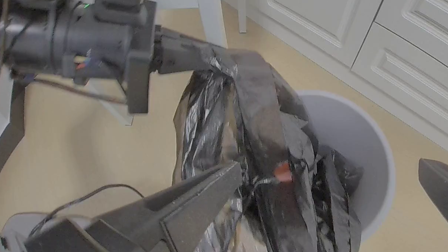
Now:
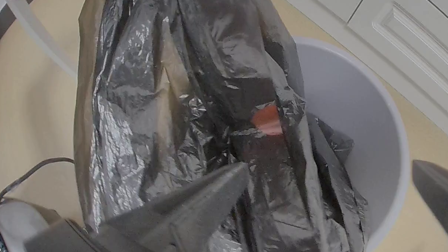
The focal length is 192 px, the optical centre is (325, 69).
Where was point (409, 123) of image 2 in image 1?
[416, 148]
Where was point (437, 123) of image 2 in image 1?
[443, 145]
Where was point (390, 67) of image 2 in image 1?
[392, 101]
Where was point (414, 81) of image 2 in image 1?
[414, 111]
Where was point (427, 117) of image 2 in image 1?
[433, 142]
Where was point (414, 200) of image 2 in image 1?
[426, 218]
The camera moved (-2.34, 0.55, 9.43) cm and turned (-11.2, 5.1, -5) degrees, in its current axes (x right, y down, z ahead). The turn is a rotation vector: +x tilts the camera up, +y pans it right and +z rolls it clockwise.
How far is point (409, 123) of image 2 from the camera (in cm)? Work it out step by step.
In image 1: (416, 148)
Lens distortion: too large to triangulate
Estimated depth ~ 49.9 cm
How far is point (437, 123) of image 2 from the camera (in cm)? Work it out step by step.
In image 1: (443, 145)
Lens distortion: too large to triangulate
Estimated depth ~ 51.2 cm
